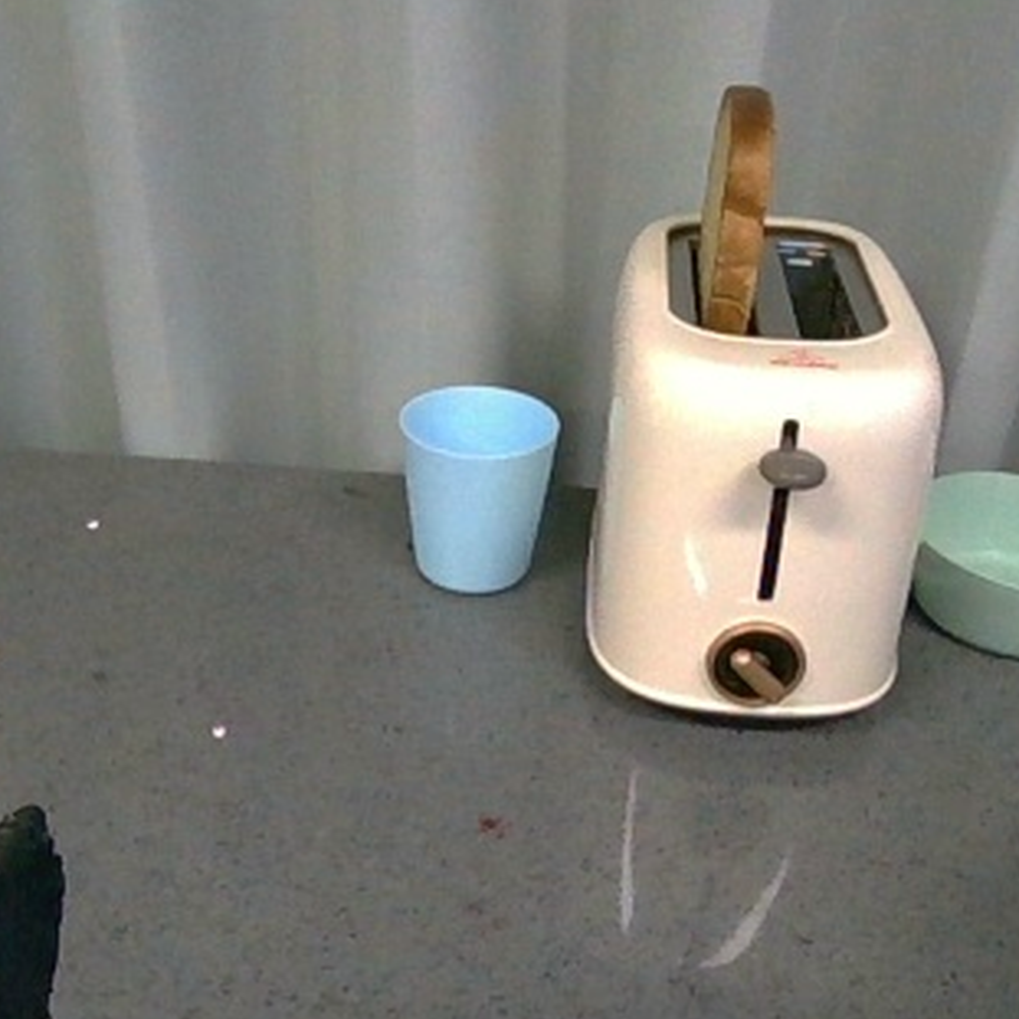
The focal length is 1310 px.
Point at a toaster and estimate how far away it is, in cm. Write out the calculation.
Location: (774, 450)
Edge pixels: (607, 451), (926, 484)
Apparent size = sqrt((926 - 607)^2 + (484 - 451)^2) = 321 px
True size ≈ 12.5 cm
Depth = focal length * true size / apparent size = 1310 * 12.5 / 321 = 51.0 cm
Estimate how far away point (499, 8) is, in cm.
62.6
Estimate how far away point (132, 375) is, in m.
0.740
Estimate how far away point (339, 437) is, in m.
0.768
